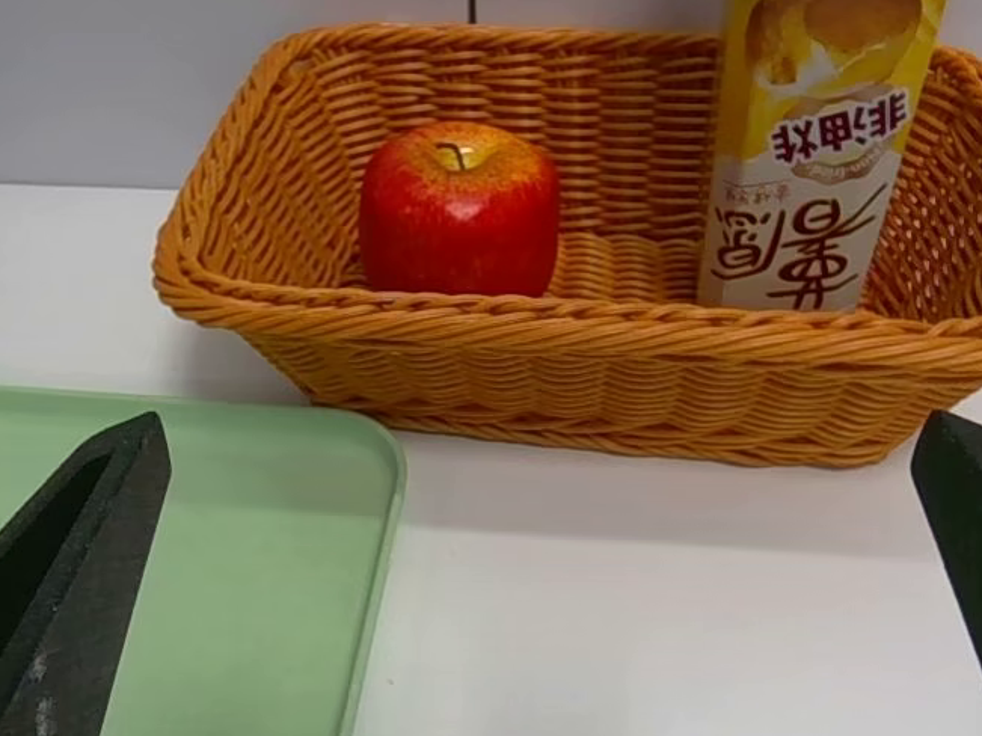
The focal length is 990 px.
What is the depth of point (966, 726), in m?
0.30
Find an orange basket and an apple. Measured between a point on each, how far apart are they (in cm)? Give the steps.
Orange basket: pixel (608, 368), depth ≈ 32.5 cm
Apple: pixel (462, 183), depth ≈ 35.6 cm
Difference in the image plane ≈ 8.6 cm
Depth difference = 35.6 − 32.5 = 3.1 cm
Total distance = √(difference in the image plane² + depth difference²) = √(8.6² + 3.1²) = 9.1 cm
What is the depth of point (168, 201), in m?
0.51
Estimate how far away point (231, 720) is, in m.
0.31
